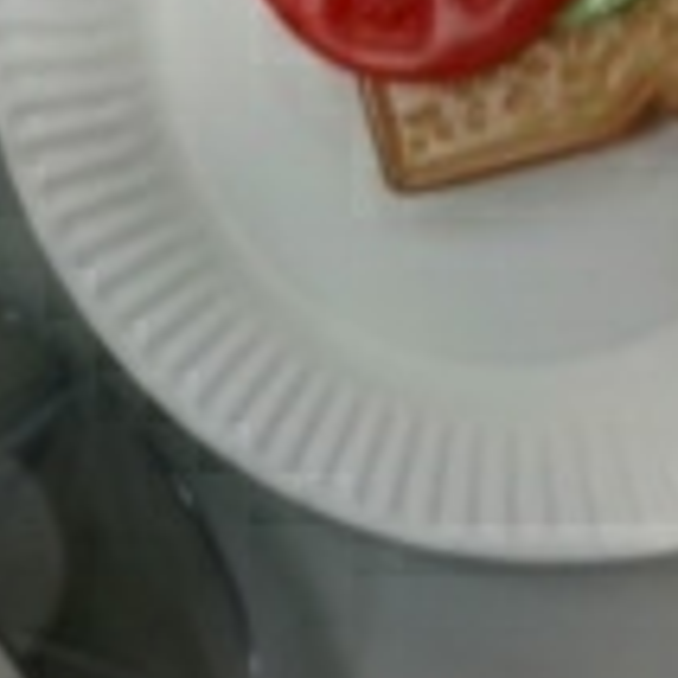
Operator: How far back from the lens is the point at x=412, y=150 (centimetres)?
Robot: 19.2 centimetres
Operator: So how far away from us is the point at x=239, y=118 in this picture (centimetres)?
Robot: 22.5 centimetres
Operator: For this image, is the point at x=9, y=252 less than 10 centimetres away from the camera? Yes or no?
Robot: no
Operator: What's the depth to the point at x=578, y=284 (centimetres)?
Robot: 20.4 centimetres
Operator: The point at x=297, y=450 — depth (centimetres)?
Robot: 23.1 centimetres
Operator: the depth at the point at x=239, y=342 (centimetres)?
Robot: 23.4 centimetres
Operator: How far are the point at x=578, y=284 and the point at x=502, y=354 from each other (centimetres)?
Robot: 2.4 centimetres
Operator: please estimate depth for the point at x=502, y=354
Answer in centimetres.
Robot: 21.7 centimetres
